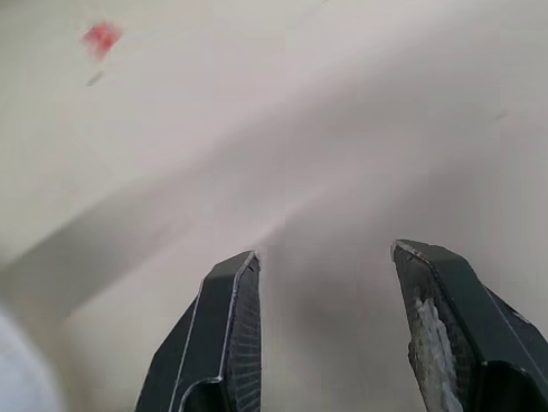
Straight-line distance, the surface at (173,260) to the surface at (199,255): 0.3 in.
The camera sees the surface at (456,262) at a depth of 3.0 in.
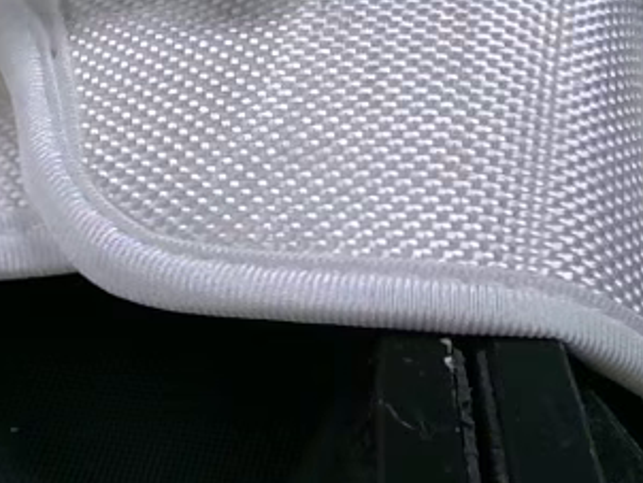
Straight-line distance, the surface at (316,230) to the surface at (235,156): 0.6 in.
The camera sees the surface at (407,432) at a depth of 2.5 in.
